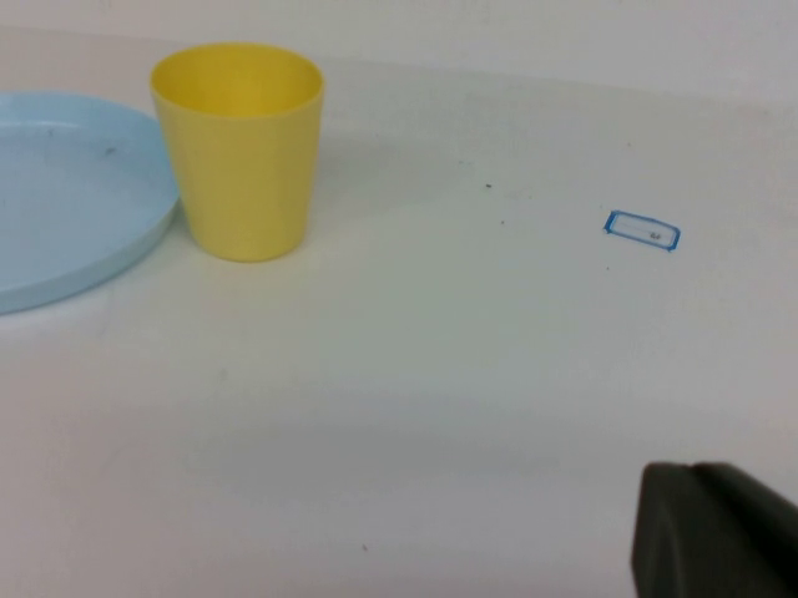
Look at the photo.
Query: Would you need to subtract from the cup's x-coordinate to reach the centre's x?
A: yes B: no
Result: B
Query: If the cup were pushed to the right in the image, would it end up nearer the photo's centre?
A: no B: yes
Result: B
